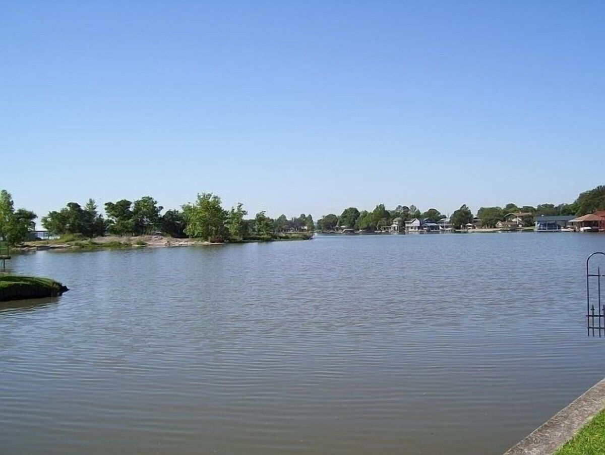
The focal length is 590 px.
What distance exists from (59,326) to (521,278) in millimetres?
22928

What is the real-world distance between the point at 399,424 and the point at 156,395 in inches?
179

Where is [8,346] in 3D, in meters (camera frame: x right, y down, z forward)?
(-7.74, 3.13, 15.67)

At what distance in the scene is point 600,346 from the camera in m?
13.6

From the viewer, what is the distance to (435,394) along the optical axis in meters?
10.2

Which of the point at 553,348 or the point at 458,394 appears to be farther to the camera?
the point at 553,348

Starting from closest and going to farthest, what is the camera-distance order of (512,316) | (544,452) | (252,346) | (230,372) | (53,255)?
(544,452)
(230,372)
(252,346)
(512,316)
(53,255)

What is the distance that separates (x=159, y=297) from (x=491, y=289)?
48.9 ft

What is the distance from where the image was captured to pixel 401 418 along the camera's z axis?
9.02 metres

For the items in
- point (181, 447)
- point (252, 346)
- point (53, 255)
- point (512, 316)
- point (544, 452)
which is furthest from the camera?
point (53, 255)

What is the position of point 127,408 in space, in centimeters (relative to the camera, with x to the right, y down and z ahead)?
(-294, 305, 1002)

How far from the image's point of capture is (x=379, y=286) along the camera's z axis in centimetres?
2903

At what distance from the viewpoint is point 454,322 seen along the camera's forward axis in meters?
17.8

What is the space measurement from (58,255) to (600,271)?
210 ft

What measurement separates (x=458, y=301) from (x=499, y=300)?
63.2 inches

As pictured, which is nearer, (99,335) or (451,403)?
(451,403)

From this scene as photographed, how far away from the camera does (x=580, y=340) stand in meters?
14.5

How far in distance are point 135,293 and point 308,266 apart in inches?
800

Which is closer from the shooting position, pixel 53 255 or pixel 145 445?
pixel 145 445

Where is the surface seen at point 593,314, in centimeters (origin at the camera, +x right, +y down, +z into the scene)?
(726, 216, 1484)

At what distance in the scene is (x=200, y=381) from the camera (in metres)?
11.7

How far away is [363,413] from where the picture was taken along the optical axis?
30.5 ft

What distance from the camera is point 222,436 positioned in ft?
28.1
